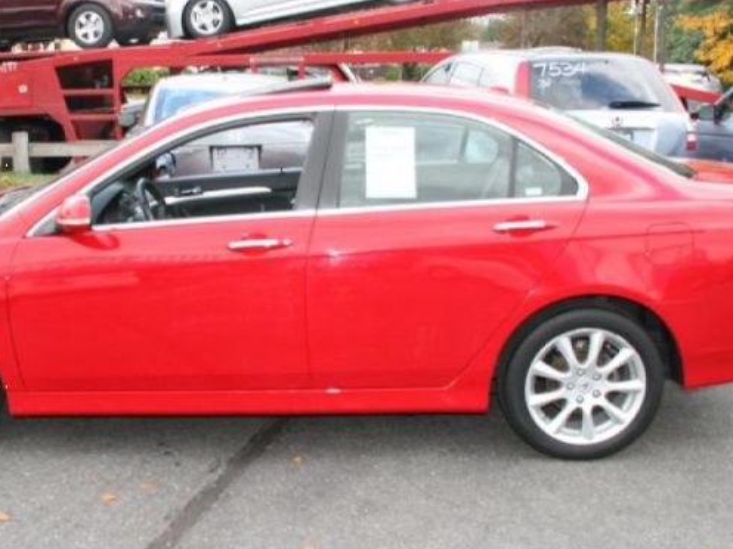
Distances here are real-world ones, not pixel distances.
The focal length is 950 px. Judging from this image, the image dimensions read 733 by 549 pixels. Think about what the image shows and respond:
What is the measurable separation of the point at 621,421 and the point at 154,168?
282 cm

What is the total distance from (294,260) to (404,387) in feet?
2.46

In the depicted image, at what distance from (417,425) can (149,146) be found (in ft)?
6.20

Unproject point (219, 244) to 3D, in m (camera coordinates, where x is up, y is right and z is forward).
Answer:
(0.13, -0.63, 4.04)

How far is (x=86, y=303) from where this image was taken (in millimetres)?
4035

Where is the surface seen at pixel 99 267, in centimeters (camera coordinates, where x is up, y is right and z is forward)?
(3, -115, 402)

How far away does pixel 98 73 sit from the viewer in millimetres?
15179

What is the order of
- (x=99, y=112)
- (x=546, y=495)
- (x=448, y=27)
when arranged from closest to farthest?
(x=546, y=495) < (x=99, y=112) < (x=448, y=27)

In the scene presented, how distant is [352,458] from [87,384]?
1249 millimetres

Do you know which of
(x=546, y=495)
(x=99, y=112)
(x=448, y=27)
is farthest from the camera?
(x=448, y=27)

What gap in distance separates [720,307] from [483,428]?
123 cm

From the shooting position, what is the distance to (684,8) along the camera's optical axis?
107 ft

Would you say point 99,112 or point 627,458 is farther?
point 99,112

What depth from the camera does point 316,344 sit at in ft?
13.5

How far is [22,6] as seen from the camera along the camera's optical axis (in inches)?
579

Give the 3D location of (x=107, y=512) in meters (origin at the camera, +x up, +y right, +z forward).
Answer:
(-0.98, -1.06, 3.78)

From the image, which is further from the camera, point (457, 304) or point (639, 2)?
point (639, 2)

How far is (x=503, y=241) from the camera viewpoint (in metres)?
4.10

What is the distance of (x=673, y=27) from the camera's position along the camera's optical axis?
3597 cm

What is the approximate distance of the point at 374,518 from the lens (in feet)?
12.4

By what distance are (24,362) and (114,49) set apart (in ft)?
34.7

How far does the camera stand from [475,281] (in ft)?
13.5

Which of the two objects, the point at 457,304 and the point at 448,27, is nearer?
the point at 457,304
